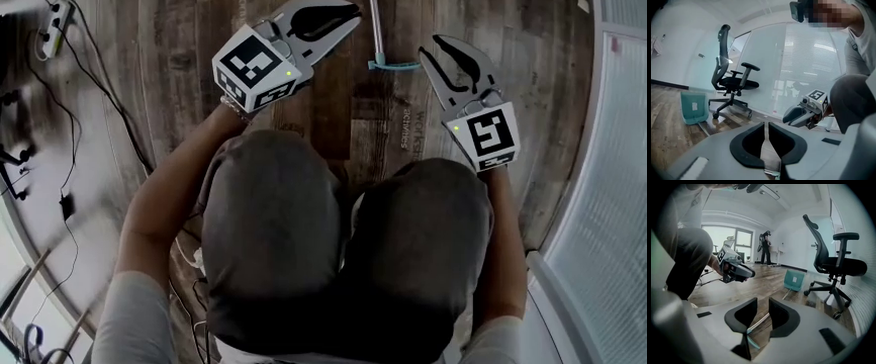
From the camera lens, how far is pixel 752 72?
1248mm

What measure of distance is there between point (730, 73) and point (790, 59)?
255.2cm

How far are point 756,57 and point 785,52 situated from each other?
636 mm

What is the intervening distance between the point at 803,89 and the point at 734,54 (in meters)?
2.718

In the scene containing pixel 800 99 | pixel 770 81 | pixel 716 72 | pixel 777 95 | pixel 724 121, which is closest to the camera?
pixel 724 121

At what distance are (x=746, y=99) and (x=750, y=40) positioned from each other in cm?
168.1

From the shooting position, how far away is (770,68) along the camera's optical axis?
1.090 metres

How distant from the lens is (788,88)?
2.977ft

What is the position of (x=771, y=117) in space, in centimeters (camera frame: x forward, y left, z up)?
(88.6, -12.1, -43.4)

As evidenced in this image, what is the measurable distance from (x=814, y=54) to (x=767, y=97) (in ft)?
3.873

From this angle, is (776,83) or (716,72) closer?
(716,72)

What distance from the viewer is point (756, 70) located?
0.794m

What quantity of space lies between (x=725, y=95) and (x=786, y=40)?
1.622 metres

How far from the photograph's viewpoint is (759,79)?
1.145 m

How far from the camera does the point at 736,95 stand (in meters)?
1.334

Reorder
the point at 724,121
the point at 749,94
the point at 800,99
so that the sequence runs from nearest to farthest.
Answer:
the point at 724,121, the point at 800,99, the point at 749,94

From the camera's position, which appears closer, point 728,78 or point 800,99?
point 728,78

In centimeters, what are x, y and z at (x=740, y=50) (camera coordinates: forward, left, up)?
(208.0, 90.7, 155.7)

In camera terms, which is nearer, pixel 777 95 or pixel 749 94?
pixel 777 95

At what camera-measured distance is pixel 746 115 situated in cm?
77.4

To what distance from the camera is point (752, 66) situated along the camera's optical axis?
26.92 inches

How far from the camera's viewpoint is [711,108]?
2.189 ft

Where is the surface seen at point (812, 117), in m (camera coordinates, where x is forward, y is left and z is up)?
(0.151, -0.161, -0.089)
